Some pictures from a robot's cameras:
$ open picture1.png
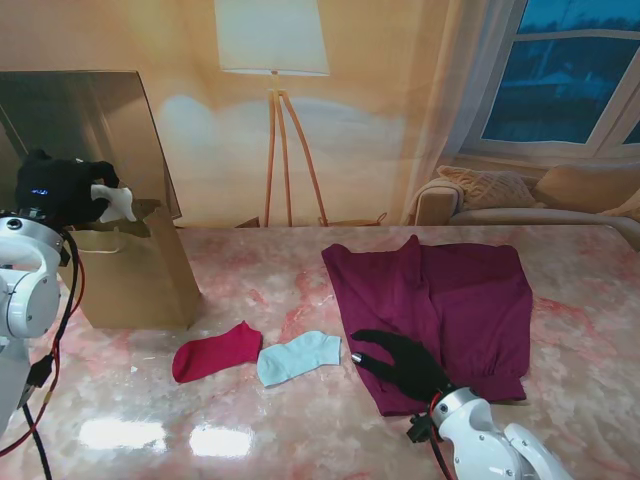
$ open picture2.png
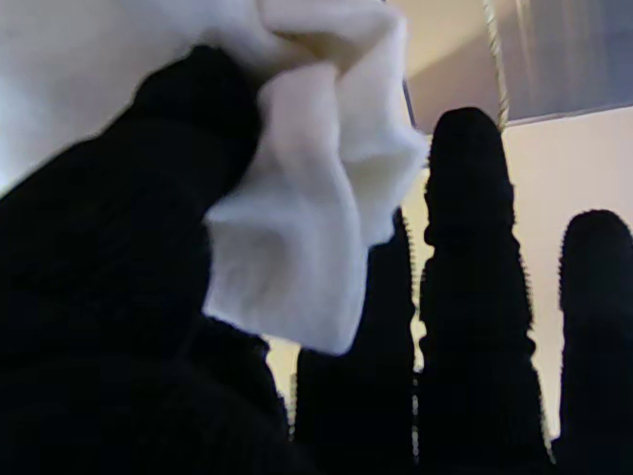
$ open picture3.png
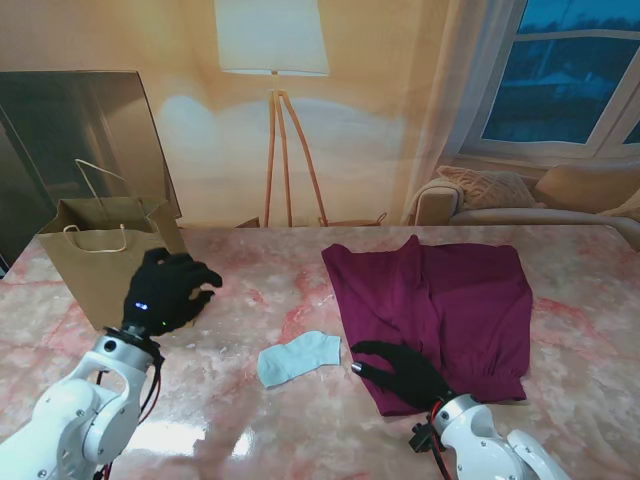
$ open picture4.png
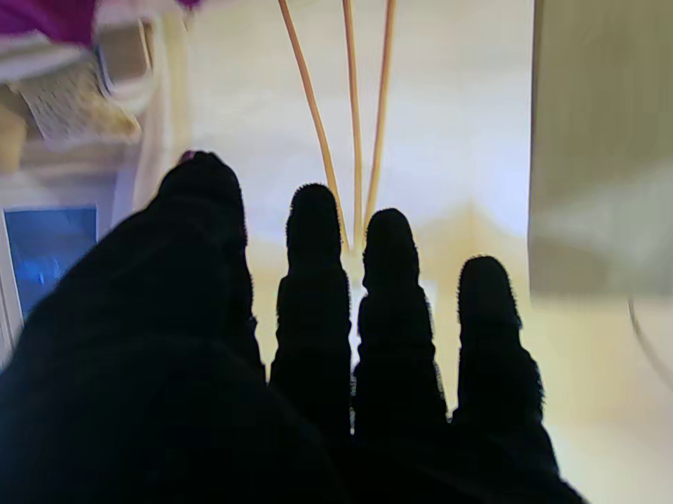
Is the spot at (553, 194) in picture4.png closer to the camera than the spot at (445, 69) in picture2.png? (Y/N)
Y
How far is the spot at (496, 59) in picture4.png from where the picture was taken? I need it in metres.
0.47 metres
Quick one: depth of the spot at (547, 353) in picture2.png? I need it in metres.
0.51 metres
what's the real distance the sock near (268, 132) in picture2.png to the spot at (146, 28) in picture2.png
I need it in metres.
0.03 metres
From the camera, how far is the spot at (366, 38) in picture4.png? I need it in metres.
0.51 metres
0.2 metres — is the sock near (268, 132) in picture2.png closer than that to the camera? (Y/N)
Y
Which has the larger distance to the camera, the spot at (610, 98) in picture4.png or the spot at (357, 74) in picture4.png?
the spot at (357, 74) in picture4.png
